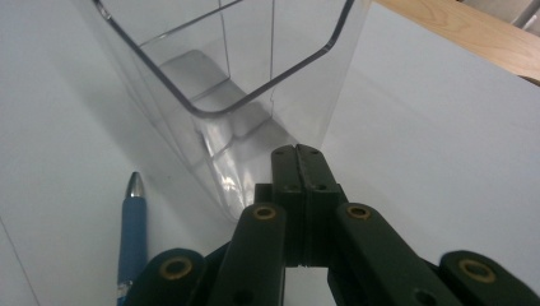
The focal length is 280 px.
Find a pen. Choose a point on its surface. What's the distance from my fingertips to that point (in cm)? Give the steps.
Where the fingertips would meet: at (291, 168), depth ≈ 11.2 cm
Pen: at (131, 259), depth ≈ 12.0 cm
Forward = object depth - fingertip depth = 12.0 - 11.2 = 0.8 cm
Right of the fingertips ≈ -6.9 cm
Down from the fingertips ≈ 4.0 cm
Straight-line distance = √(forward² + right² + down²) = √(0.8² + (-6.9)² + 4.0²) = 8.0 cm
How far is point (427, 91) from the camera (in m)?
0.19
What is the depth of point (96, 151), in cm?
15.9
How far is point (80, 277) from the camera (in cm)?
12.5
